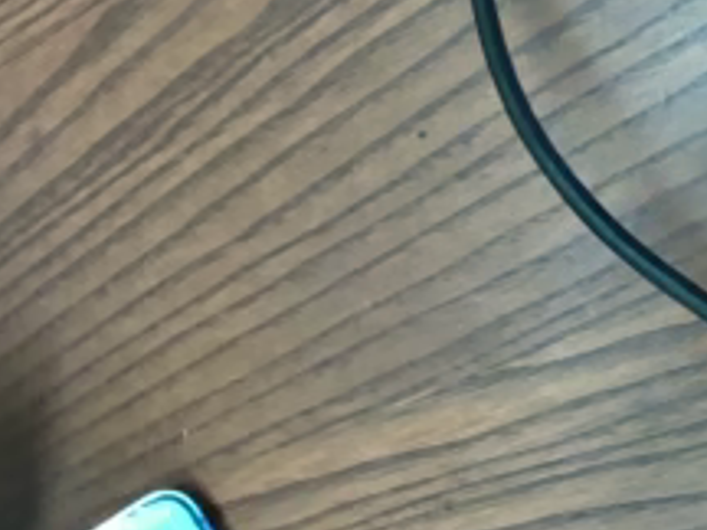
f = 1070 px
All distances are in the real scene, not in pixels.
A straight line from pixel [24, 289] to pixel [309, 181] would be 96 millimeters long.
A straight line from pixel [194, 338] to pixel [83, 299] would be 36 millimeters long.
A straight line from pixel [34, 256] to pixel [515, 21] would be 151 millimeters long.
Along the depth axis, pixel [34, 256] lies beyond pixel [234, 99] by 40 millimeters.
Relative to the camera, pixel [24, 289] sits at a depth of 309 millimeters.
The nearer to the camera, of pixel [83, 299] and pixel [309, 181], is pixel [309, 181].
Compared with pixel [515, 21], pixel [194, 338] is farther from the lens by 56 millimeters.
